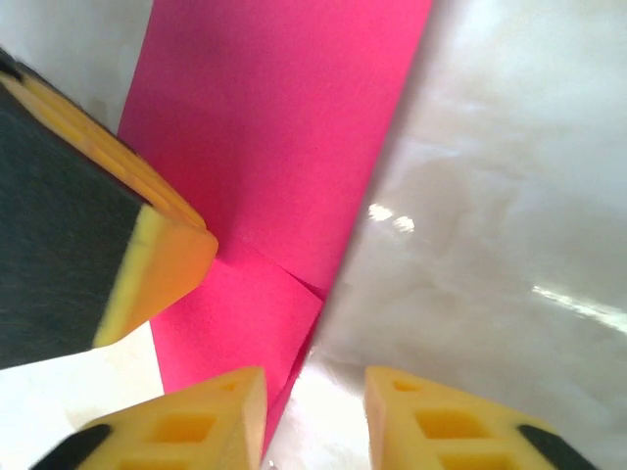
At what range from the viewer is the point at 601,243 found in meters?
0.09

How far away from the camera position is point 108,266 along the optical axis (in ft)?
0.23

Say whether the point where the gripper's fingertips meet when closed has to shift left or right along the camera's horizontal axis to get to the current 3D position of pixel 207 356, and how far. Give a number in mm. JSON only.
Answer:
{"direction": "left", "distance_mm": 37}

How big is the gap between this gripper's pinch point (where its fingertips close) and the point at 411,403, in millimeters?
29

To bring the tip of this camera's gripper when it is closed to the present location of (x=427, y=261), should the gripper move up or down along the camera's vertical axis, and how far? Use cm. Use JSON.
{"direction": "up", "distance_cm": 2.9}

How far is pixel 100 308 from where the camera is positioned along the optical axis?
0.07 metres

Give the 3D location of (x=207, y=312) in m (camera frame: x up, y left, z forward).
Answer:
(-0.025, 0.036, 0.128)

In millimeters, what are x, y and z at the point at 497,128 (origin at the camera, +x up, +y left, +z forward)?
(28, -47, 97)

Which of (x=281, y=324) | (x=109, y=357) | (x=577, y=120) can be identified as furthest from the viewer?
(x=109, y=357)

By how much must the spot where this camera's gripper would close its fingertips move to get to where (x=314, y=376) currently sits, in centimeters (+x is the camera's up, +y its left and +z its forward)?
(-0.6, 0.0, 2.4)

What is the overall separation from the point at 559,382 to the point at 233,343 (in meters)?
0.09

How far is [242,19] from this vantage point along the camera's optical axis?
0.390ft

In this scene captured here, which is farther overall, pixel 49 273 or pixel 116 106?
pixel 116 106

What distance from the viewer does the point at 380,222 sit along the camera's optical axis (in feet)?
0.35

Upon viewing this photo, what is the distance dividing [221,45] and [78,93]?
63mm

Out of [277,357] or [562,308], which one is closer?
[562,308]

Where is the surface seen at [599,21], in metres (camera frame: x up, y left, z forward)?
(0.051, -0.067, 0.089)

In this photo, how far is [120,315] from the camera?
8.0 cm

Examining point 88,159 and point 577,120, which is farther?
point 577,120

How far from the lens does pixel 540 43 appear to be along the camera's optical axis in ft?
0.30

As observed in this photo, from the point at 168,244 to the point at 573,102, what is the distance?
3.96 inches

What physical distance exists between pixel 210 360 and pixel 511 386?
0.300ft

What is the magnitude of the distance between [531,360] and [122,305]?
3.86 inches

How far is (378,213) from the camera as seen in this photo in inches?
4.26

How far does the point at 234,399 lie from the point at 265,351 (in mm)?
49

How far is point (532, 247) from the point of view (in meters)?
0.10

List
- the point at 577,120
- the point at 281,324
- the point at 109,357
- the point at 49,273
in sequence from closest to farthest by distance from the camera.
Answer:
1. the point at 49,273
2. the point at 577,120
3. the point at 281,324
4. the point at 109,357
